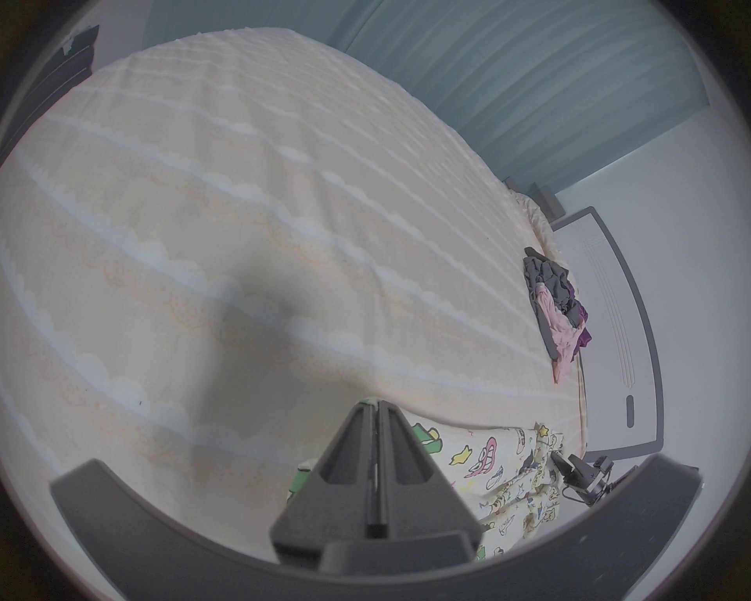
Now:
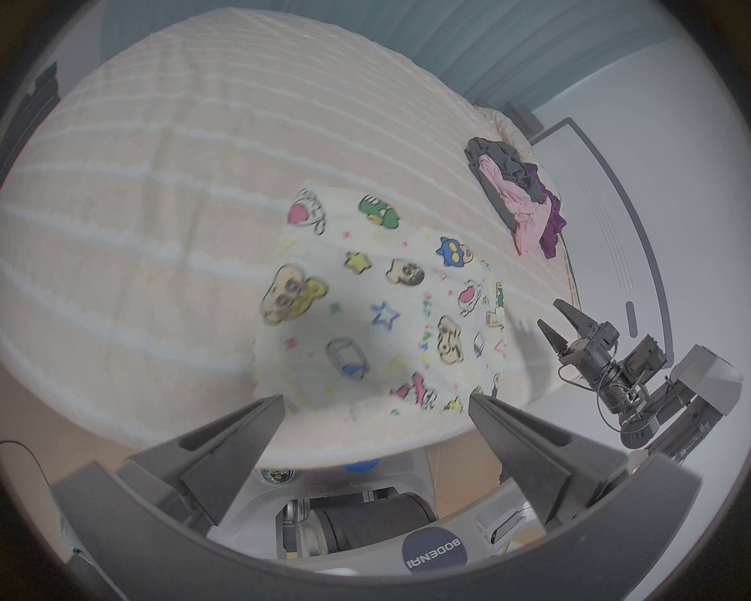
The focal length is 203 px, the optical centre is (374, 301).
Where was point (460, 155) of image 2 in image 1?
[522, 283]
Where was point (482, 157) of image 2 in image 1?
[541, 288]
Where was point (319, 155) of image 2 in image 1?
[456, 362]
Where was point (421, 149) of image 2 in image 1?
[508, 300]
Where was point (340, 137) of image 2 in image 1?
[465, 318]
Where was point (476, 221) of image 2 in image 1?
[537, 373]
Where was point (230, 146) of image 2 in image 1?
[369, 374]
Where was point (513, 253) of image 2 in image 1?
[552, 385]
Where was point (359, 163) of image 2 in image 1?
[481, 358]
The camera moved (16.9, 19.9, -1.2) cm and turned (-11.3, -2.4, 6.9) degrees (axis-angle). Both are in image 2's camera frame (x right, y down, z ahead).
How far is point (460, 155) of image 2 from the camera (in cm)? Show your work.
Match in image 1: (522, 283)
Lens distortion: too large to triangulate
Depth by eye ≈ 42.3 cm
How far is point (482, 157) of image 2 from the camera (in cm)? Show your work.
Match in image 1: (541, 288)
Lens distortion: too large to triangulate
Depth by eye ≈ 41.3 cm
